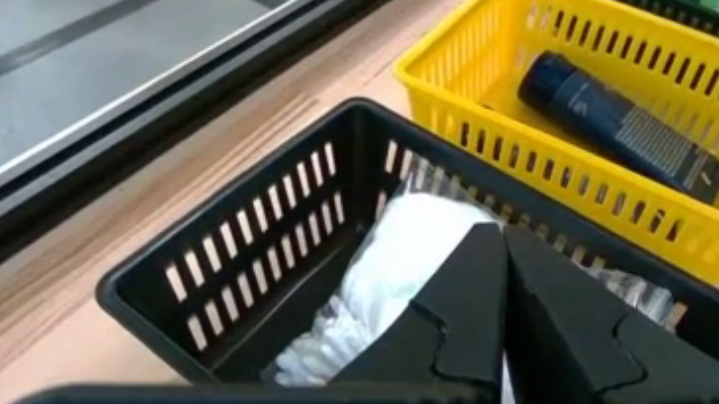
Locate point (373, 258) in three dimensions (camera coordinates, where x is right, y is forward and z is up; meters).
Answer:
(0.005, 0.209, -0.018)

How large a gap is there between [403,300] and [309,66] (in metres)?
0.176

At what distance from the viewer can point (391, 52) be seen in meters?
0.349

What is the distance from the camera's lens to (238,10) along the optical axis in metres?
1.880

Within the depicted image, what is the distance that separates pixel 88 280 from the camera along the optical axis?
0.248m

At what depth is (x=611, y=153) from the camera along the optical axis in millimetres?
278

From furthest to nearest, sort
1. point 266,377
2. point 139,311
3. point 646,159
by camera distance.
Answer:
1. point 646,159
2. point 266,377
3. point 139,311

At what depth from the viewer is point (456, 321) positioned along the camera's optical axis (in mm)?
72

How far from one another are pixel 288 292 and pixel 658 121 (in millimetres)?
185

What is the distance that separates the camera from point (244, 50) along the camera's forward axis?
0.319 m

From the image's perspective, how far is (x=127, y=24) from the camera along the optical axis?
1.819 meters

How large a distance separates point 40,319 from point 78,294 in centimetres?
1.4

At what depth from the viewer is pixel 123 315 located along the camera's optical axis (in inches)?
6.90

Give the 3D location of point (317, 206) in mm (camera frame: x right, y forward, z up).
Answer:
(-15, 240, -1)

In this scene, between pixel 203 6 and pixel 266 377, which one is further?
pixel 203 6

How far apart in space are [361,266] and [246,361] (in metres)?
0.051

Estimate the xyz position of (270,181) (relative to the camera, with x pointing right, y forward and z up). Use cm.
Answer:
(-2.9, 21.8, 0.7)

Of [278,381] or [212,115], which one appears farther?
[212,115]

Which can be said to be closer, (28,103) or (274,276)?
(274,276)

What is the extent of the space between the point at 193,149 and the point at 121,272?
11.7 centimetres

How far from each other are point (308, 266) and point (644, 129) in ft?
0.534

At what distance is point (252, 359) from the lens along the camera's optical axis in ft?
0.735

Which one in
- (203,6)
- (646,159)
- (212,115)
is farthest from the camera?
(203,6)
